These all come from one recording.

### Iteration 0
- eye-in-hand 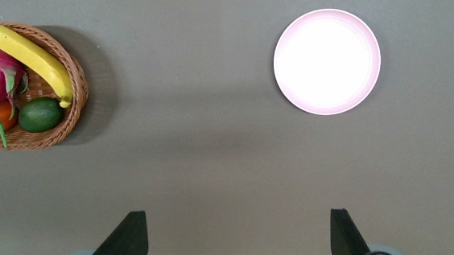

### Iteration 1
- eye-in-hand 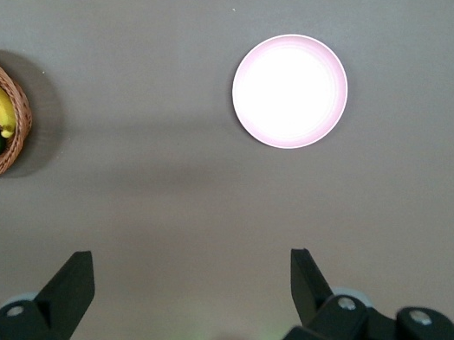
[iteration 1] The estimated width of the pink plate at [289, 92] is one hundred ninety-nine millimetres.
